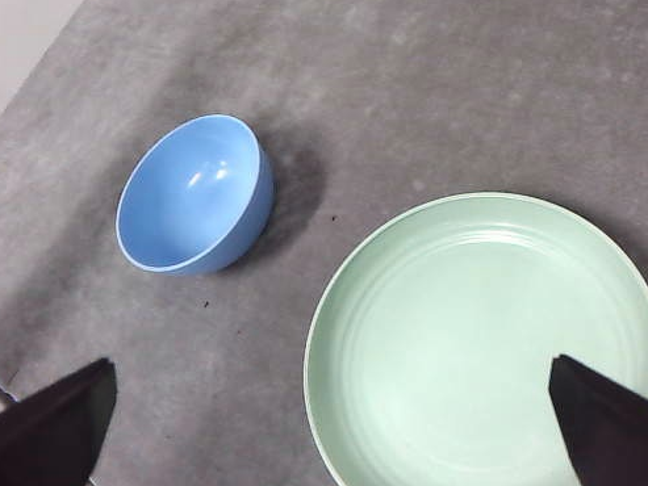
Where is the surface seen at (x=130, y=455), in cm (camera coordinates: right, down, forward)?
(-13.9, 15.3, 43.5)

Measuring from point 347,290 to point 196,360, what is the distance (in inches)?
5.41

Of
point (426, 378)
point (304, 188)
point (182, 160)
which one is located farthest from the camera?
point (182, 160)

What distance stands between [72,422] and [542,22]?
1.388 feet

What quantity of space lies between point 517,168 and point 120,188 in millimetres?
380

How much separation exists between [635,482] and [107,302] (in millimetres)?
487

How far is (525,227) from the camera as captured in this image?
13.87 inches

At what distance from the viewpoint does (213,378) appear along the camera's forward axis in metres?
0.430

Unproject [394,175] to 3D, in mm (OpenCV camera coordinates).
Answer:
(52, -50, 432)

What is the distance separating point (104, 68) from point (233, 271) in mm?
368

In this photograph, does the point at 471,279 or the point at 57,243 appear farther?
the point at 57,243

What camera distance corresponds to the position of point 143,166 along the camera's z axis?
1.631 feet

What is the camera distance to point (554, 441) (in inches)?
12.12

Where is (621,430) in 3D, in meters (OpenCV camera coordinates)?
(0.048, 0.030, 0.095)

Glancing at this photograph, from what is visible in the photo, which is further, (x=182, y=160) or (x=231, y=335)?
(x=182, y=160)

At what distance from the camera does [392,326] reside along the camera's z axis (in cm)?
37.4

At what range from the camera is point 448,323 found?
1.185ft

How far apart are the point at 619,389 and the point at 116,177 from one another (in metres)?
0.560

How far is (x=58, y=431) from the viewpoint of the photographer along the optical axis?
10.2 centimetres

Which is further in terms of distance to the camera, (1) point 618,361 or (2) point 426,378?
(2) point 426,378

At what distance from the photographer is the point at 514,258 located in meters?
0.356

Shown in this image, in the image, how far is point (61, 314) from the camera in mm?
541

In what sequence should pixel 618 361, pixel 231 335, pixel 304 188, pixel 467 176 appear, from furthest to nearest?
pixel 304 188 → pixel 231 335 → pixel 467 176 → pixel 618 361
